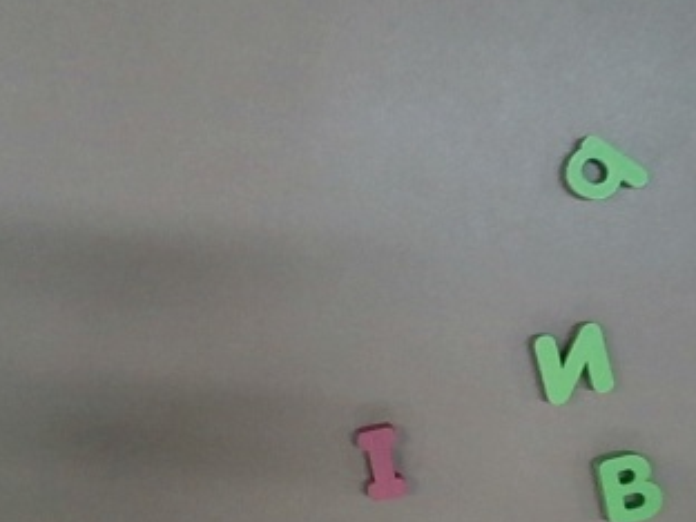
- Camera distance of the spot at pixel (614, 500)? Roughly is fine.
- approximately 38 cm
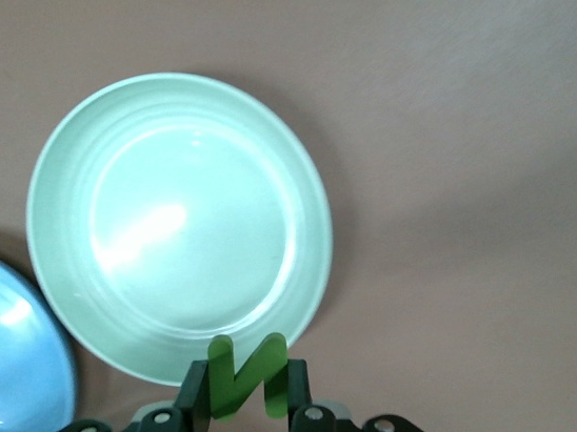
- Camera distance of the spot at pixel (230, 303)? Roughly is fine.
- approximately 27 cm
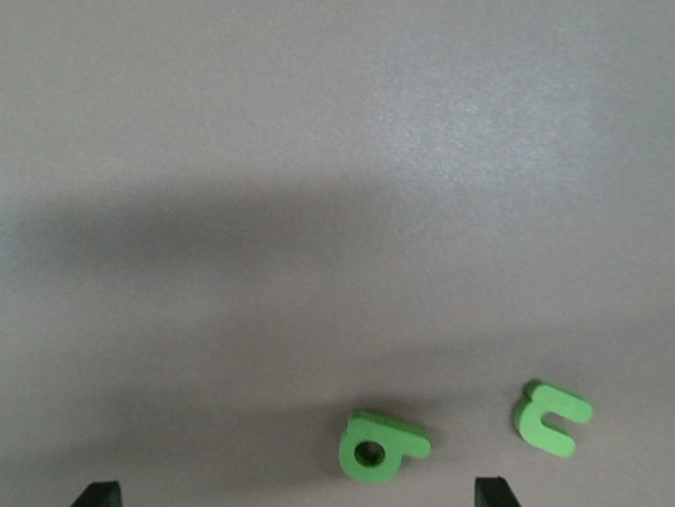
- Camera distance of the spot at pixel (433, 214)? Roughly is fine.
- approximately 22 cm
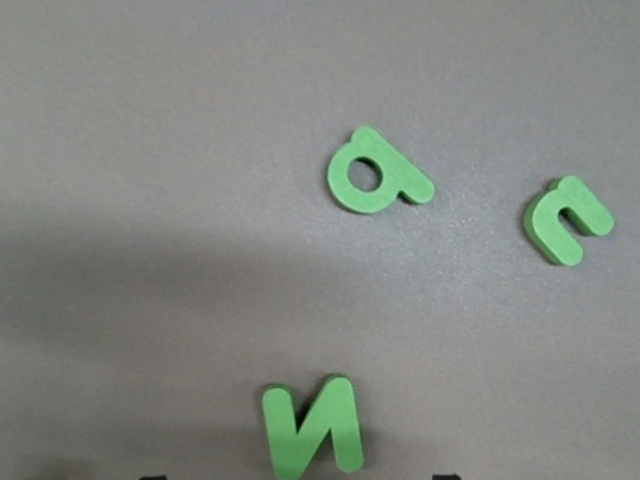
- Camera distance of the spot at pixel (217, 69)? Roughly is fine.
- approximately 19 cm
